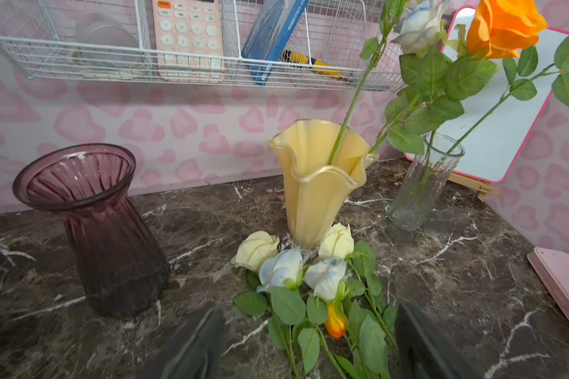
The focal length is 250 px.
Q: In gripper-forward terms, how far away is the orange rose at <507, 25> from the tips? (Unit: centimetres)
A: 19.5cm
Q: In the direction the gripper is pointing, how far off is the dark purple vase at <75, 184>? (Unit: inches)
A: 7.3in
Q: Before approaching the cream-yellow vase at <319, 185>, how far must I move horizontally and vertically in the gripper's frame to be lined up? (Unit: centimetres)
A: right 1.2cm; down 6.9cm
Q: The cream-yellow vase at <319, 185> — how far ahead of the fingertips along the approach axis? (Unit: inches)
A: 8.4in
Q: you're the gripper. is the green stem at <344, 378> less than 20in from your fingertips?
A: yes
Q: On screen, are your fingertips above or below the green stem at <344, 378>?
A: above
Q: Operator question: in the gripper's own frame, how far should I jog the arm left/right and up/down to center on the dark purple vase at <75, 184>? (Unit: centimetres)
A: left 26.3cm; down 5.2cm
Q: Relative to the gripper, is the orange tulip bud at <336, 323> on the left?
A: no
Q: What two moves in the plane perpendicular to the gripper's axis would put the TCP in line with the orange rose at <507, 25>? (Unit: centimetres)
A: right 17.8cm; up 9.5cm
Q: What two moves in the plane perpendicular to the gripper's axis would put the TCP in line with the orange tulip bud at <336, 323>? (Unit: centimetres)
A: right 4.0cm; down 26.4cm
